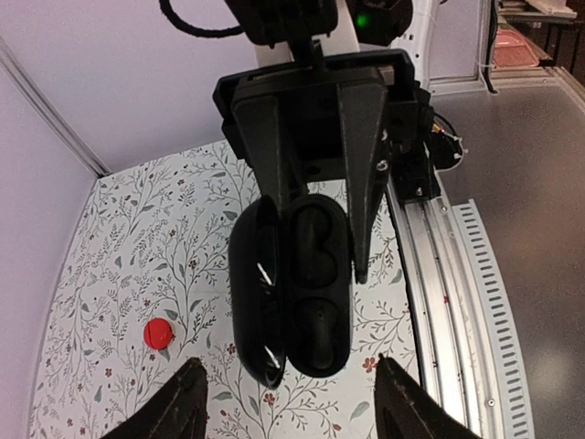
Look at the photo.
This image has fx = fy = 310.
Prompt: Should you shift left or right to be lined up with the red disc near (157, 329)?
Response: left

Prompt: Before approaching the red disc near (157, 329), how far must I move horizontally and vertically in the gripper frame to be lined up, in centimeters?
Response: left by 19.9 cm, then down by 24.7 cm

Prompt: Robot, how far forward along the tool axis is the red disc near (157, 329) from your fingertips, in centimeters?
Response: about 24.1 cm

